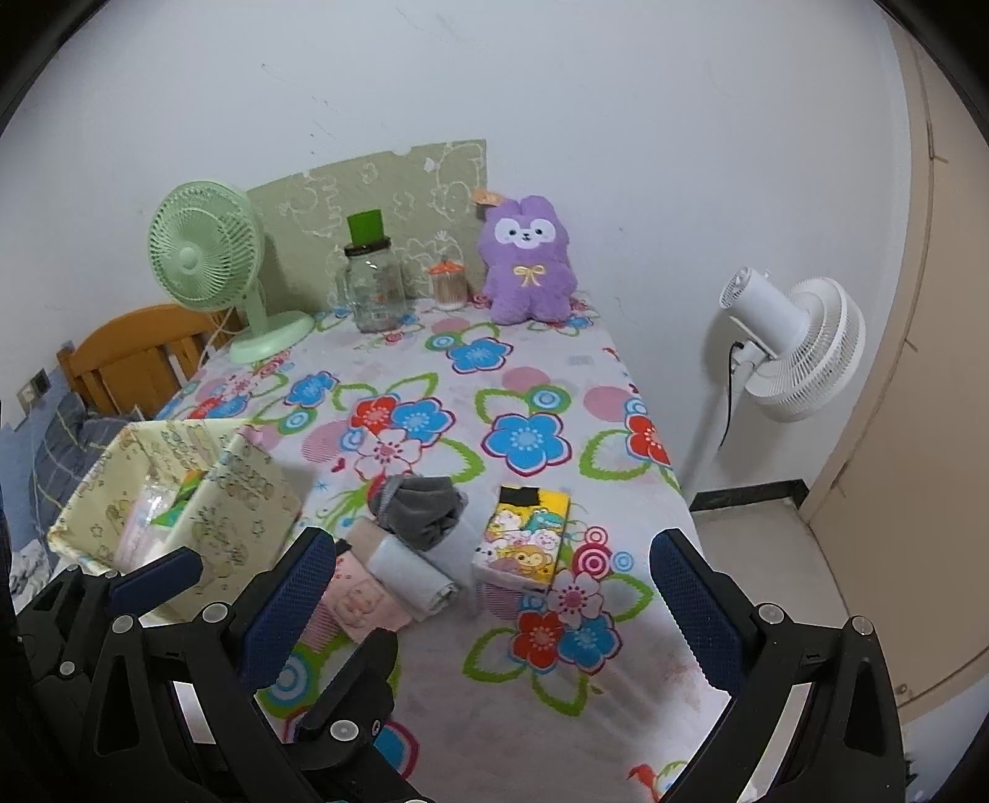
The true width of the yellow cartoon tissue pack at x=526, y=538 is 0.051 meters.
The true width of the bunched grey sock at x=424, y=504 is 0.061 meters.
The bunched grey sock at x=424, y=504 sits 0.253 meters from the camera.
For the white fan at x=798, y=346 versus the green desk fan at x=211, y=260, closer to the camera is the green desk fan.
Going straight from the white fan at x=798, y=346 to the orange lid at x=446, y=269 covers 0.592 meters.
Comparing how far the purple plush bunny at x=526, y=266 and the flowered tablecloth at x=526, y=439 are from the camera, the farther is the purple plush bunny.
